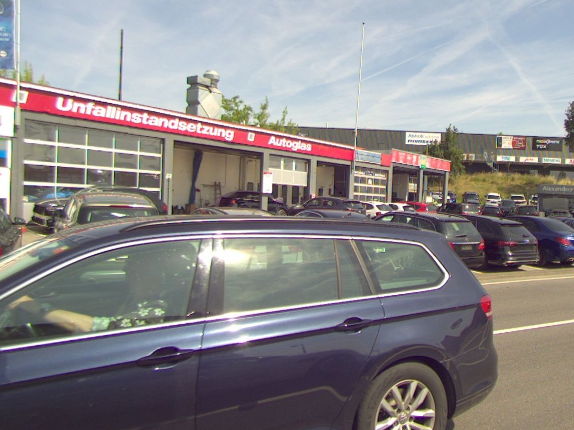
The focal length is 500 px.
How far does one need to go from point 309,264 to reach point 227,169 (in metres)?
29.4

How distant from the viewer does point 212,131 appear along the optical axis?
23.4 meters

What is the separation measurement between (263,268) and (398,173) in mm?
42511

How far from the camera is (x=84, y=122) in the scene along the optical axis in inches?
756

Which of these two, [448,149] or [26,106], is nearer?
[26,106]

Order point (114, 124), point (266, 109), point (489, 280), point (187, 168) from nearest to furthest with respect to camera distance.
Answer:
point (489, 280), point (114, 124), point (187, 168), point (266, 109)

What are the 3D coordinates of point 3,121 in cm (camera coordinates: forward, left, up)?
(1735, 906, 291)

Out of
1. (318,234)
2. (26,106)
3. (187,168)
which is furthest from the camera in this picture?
(187,168)

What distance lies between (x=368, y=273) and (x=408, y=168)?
41100 millimetres

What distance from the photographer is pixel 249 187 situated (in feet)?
93.3

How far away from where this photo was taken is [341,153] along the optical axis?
3053 cm

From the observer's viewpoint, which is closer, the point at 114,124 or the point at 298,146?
the point at 114,124

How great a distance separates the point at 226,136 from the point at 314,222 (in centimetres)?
2151

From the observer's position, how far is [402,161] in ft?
119

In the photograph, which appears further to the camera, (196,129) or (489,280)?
(196,129)

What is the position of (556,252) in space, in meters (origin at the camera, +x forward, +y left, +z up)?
(13.93, -7.93, -1.05)

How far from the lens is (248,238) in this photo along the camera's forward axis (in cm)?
286

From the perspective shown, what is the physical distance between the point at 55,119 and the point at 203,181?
491 inches

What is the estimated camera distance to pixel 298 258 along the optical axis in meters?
3.06

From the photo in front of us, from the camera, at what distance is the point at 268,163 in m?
30.7

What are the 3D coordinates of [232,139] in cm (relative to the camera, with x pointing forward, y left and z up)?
(2439, 253, 350)

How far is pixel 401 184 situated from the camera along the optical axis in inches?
1752

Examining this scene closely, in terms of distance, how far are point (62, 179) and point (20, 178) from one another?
1.40m
